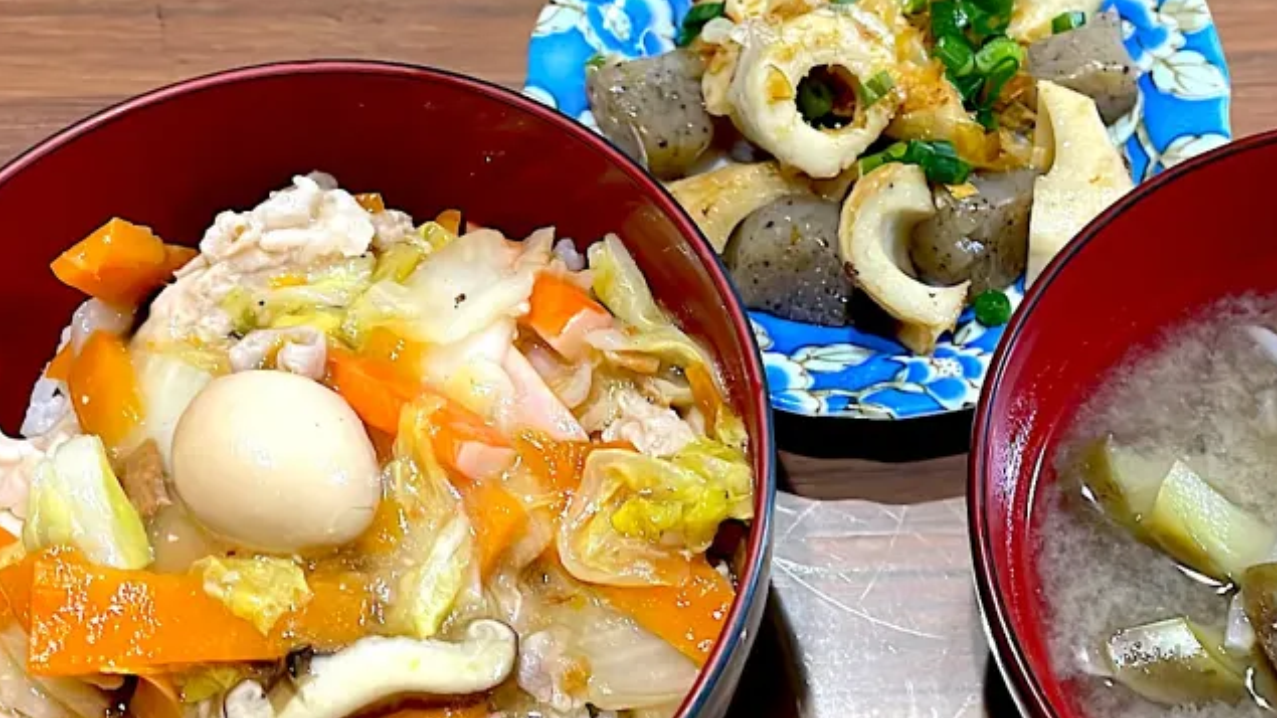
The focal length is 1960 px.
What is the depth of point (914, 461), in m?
0.319
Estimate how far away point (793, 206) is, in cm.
33.4
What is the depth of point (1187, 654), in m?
0.264
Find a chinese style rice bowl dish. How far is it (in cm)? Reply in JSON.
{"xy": [320, 576], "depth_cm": 25.8}
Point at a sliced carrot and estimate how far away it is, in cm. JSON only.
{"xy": [127, 622], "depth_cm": 24.5}
